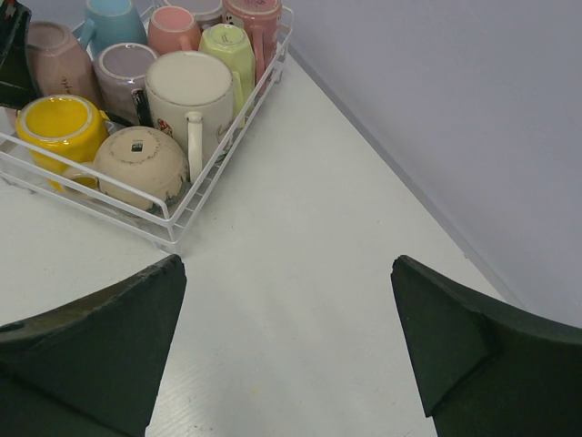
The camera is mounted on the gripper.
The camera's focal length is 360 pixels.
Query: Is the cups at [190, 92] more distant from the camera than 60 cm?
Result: nope
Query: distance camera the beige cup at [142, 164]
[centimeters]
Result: approx. 36.6 cm
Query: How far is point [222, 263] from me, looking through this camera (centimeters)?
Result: approx. 46.8 cm
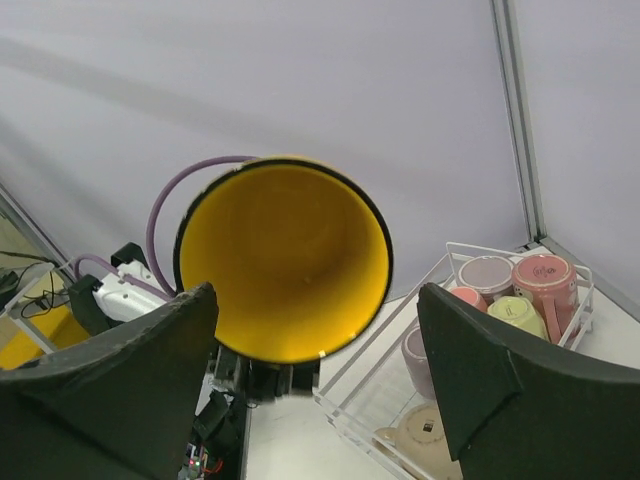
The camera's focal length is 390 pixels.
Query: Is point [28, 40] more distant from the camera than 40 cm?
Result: yep
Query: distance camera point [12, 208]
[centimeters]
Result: approx. 76.9 cm
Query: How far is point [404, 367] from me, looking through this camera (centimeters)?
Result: approx. 72.9 cm
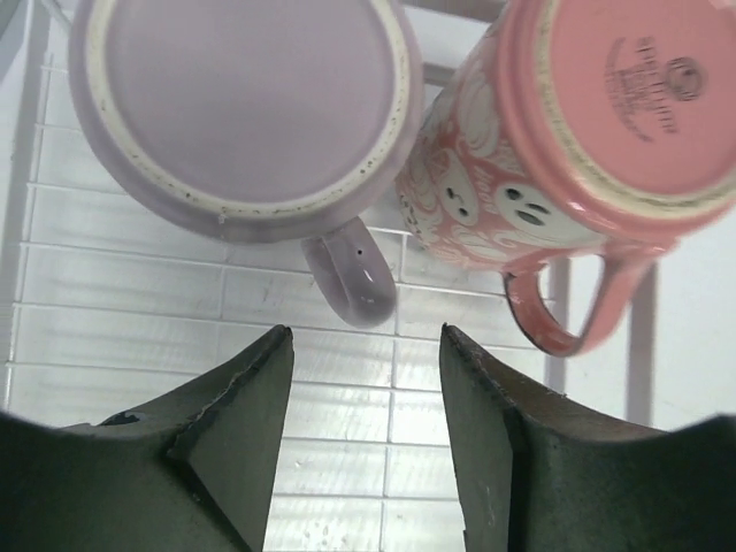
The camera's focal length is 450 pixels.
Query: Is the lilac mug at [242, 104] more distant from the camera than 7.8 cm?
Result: yep
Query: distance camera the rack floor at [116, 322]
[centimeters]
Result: approx. 23.8 cm
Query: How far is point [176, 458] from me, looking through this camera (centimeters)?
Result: approx. 6.0 cm
